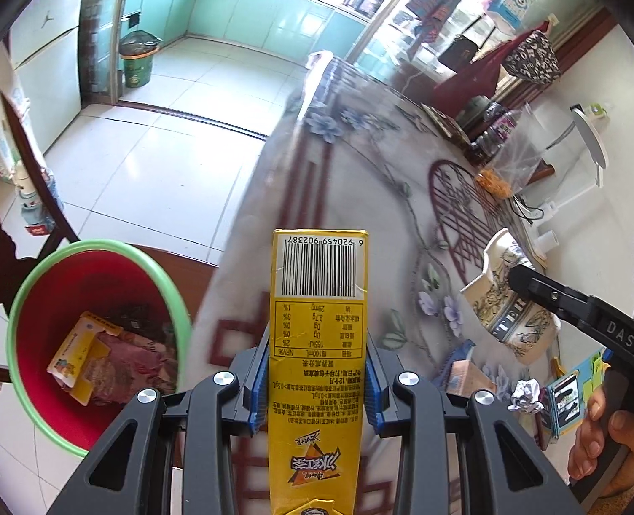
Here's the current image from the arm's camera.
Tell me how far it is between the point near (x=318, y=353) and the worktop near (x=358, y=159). The distance is about 30.3 cm.
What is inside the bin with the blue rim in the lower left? The bin's rim is green, not blue, and it holds discarded wrappers and other rubbish.
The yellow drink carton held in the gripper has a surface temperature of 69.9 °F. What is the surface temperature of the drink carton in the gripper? The carton's surface temperature is 69.9 °F.
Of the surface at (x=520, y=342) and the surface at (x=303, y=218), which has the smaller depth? The surface at (x=520, y=342) is nearer the lens.
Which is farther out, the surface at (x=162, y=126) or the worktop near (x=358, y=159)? the surface at (x=162, y=126)
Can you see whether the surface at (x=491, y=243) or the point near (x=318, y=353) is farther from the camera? The surface at (x=491, y=243).
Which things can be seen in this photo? A yellow drink carton, a table with a floral pattern, a patterned paper cup, a red bin with a green rim, a clear plastic bag, black gripper jaws and a person's hand are in view.
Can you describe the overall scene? A black gripper holds a yellow drink carton upside down beside a table with a floral pattern. A red bin with rubbish in it stands to the left on a white tiled floor, and various items sit along the far side of the table. A person's hand is visible at the right edge.
